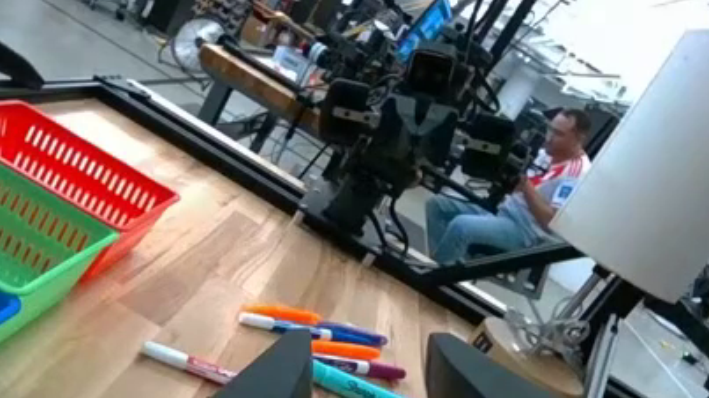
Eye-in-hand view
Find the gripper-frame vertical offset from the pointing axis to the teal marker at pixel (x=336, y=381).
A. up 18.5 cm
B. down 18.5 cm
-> B
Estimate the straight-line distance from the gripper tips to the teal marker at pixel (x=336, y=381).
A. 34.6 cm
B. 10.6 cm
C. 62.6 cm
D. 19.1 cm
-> A
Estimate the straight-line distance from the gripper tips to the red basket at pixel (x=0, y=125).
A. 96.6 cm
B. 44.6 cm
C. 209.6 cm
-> B
